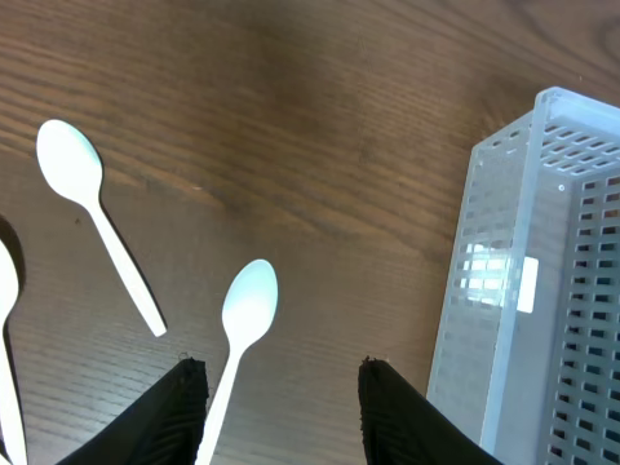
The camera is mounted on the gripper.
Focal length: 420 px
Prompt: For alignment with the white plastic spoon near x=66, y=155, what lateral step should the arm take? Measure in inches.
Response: left by 5.8 in

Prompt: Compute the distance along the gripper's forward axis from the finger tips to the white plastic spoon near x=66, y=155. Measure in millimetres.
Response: 214 mm

